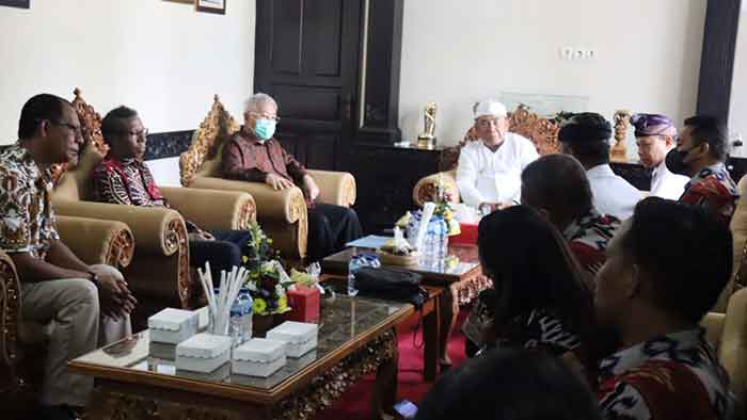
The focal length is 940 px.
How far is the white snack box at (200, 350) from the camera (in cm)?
254.5
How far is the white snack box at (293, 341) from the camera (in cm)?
276.1
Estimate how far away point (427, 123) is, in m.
6.836
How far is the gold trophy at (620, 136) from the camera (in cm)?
629.7
